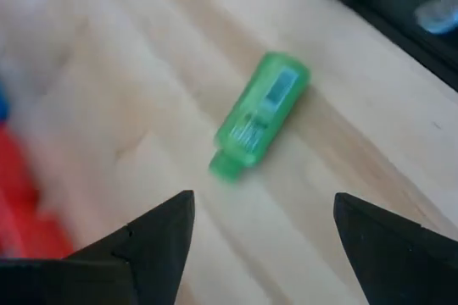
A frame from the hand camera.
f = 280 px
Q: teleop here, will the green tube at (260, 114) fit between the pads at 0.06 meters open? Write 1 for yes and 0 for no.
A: 1
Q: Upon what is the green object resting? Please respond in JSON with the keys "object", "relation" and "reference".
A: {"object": "green object", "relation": "on", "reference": "light wooden surface"}
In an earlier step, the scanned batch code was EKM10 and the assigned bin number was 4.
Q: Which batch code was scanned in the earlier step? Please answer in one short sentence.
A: The scanned batch code was EKM10.
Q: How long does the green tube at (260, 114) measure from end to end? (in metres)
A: ~0.100 meters
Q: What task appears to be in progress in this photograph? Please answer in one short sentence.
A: The gripper appears to be positioned to pick up the green object.
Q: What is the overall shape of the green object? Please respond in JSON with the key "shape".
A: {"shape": "elongated with rounded corners and a narrower end"}
